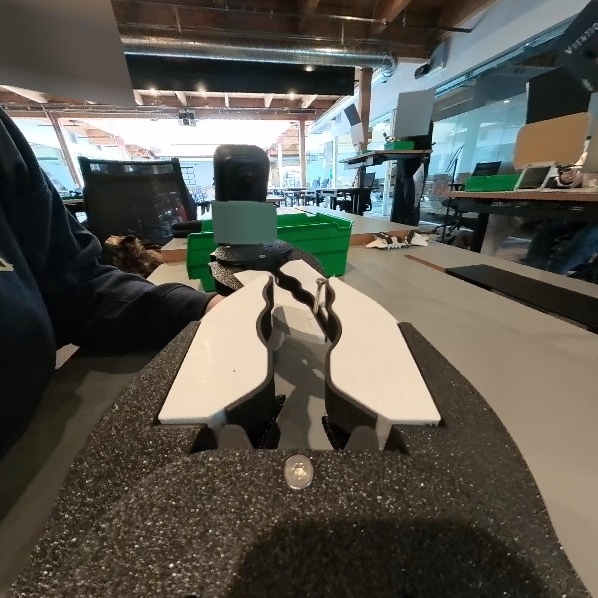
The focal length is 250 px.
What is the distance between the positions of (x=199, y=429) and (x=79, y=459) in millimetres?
24

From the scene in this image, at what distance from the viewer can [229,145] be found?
0.639 feet

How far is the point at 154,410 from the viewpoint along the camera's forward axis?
63 mm

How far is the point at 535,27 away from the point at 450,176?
190.7 centimetres

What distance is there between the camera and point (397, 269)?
518 mm

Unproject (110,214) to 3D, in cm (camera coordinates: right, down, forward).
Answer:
(-95.2, -42.5, 126.7)

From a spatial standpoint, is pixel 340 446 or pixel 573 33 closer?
pixel 340 446

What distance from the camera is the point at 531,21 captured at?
3.159m

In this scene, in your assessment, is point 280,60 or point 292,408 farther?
point 280,60

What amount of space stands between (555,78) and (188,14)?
456.4 centimetres

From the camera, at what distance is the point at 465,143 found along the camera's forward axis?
442.4 centimetres

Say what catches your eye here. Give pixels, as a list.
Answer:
- screw (318, 296)

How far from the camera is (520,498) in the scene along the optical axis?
1.89 inches

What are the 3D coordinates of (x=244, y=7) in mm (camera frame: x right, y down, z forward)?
(-758, -4091, 3519)

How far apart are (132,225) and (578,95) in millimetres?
2375

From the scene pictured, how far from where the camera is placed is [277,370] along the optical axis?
0.250 m

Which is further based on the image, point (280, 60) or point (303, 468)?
point (280, 60)

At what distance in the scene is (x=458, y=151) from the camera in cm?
432.6
